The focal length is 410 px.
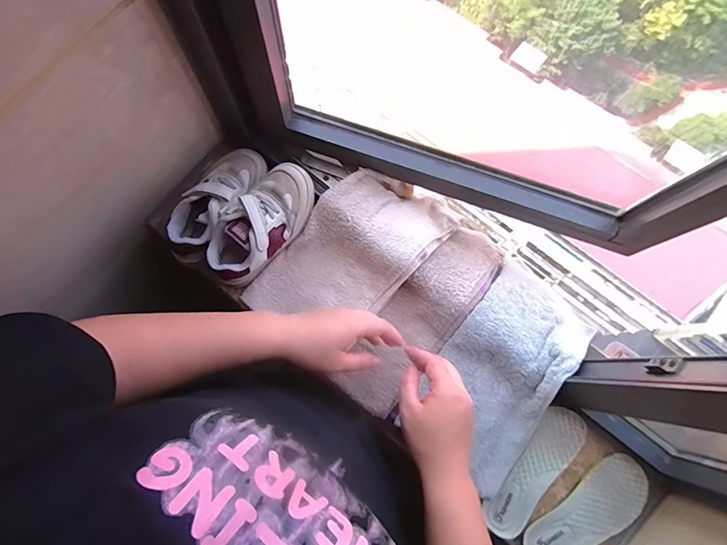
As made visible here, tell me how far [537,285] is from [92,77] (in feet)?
2.035

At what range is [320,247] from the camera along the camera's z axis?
1.944ft

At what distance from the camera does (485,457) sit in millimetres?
545

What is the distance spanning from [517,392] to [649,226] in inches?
10.13

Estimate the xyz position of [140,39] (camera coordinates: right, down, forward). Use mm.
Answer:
(-234, -243, 410)

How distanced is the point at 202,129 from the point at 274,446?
0.486m

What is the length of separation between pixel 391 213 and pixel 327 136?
0.146 m

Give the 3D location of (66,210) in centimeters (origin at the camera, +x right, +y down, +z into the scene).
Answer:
(-35.9, -7.4, 46.6)

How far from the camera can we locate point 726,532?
0.466 metres

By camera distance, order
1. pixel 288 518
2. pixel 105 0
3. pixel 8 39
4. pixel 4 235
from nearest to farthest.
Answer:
1. pixel 288 518
2. pixel 8 39
3. pixel 105 0
4. pixel 4 235

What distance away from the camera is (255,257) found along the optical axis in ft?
1.767

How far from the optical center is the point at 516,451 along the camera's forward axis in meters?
0.543

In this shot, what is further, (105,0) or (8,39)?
(105,0)

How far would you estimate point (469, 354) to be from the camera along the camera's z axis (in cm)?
55.7

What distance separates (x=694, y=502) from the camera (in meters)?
0.518

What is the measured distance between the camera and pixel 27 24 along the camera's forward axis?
32.1cm

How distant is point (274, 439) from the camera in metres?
0.282

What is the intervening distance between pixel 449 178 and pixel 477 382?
0.286 m

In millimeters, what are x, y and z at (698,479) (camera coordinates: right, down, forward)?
(391, 243, 511)

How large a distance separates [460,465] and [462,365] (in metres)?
0.166

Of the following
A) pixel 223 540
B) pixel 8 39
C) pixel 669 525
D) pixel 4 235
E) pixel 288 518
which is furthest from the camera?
pixel 669 525

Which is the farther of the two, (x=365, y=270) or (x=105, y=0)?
(x=365, y=270)

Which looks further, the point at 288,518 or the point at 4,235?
the point at 4,235
